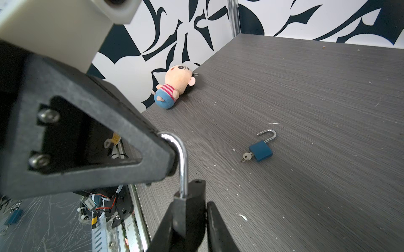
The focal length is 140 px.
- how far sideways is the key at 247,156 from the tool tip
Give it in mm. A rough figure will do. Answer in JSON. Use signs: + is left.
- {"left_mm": -126}
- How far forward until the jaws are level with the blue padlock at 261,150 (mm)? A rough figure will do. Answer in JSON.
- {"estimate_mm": 190}
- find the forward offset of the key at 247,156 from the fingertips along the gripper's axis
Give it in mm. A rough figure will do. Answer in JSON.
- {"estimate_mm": 197}
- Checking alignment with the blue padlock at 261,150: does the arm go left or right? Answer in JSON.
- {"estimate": "right"}
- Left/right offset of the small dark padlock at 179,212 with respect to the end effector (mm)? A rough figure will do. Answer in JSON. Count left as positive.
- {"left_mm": 6}
